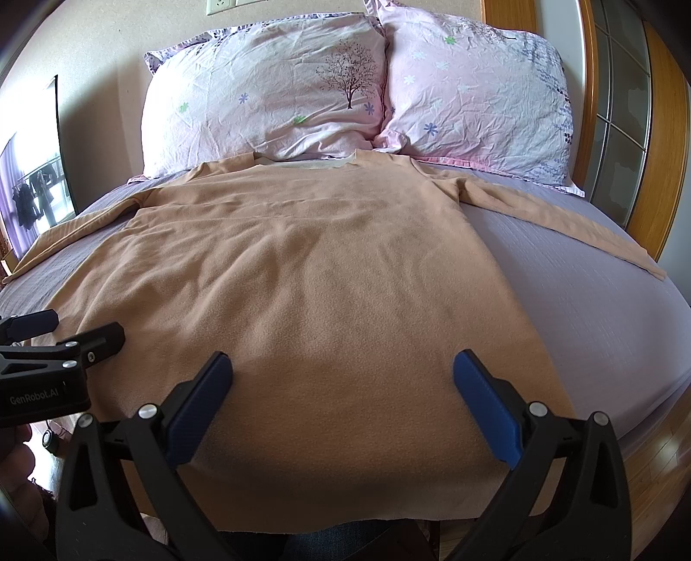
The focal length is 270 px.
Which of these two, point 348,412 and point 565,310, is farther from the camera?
point 565,310

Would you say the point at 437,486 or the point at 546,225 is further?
the point at 546,225

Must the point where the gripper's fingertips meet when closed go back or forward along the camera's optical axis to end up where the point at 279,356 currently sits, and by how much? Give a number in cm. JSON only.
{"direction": "back", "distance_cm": 2.1}

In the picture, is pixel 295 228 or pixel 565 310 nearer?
pixel 565 310

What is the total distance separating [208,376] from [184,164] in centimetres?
50.3

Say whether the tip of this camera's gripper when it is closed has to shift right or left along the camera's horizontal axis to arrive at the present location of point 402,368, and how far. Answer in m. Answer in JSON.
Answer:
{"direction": "right", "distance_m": 0.023}

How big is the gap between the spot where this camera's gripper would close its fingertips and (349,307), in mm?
23

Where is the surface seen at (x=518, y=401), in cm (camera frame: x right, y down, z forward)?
(5.6, 3.8, 6.4)

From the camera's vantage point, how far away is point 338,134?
0.409m

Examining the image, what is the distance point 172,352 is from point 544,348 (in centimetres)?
18.2

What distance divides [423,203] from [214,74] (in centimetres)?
45.3

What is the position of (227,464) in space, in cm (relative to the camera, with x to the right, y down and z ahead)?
(-4.1, 6.6, 7.2)

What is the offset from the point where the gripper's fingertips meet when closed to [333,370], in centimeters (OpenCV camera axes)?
(-0.5, 0.0, -2.6)

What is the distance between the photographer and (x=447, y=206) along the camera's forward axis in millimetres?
214

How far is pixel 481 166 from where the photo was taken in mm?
437

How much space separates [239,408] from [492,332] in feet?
0.385

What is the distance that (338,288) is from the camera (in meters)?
0.141

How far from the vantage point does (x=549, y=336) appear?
109 millimetres

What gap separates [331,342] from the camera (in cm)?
11.4

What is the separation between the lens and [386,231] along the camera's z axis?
0.624 ft

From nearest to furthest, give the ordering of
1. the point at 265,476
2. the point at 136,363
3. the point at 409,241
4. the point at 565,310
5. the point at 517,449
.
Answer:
the point at 517,449 < the point at 265,476 < the point at 136,363 < the point at 565,310 < the point at 409,241

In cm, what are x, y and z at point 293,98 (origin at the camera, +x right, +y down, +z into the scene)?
(-8.5, -31.3, 37.8)

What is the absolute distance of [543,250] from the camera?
186mm

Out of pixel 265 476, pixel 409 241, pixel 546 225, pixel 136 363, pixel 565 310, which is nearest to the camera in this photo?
pixel 265 476

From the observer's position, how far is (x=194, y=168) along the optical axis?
0.386 m

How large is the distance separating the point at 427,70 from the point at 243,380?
524 millimetres

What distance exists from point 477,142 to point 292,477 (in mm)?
528
